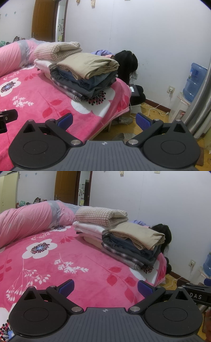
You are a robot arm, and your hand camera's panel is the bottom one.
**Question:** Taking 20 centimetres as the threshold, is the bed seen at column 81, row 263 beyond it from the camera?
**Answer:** Yes.

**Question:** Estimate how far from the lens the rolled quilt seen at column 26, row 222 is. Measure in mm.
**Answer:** Roughly 529 millimetres.

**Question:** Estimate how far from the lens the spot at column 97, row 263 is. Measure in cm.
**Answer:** Roughly 42.6 centimetres.

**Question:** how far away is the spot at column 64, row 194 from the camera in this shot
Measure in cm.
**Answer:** Roughly 187.8 centimetres.

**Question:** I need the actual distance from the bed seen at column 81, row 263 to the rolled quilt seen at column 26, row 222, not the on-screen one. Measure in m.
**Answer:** Roughly 0.587 metres.

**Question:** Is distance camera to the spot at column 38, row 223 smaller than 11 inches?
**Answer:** No.

